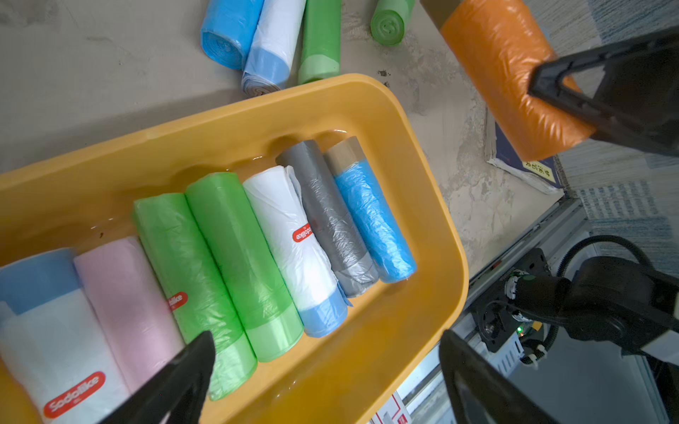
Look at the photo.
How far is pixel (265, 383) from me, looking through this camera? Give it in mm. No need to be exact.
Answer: Approximately 224 millimeters.
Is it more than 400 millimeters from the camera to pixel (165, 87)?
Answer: Nope.
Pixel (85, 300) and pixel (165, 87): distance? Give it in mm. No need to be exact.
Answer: Approximately 180 millimeters.
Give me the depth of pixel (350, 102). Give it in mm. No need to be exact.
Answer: I'd estimate 244 millimeters.
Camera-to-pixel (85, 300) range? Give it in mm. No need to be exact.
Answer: 152 millimeters or so.
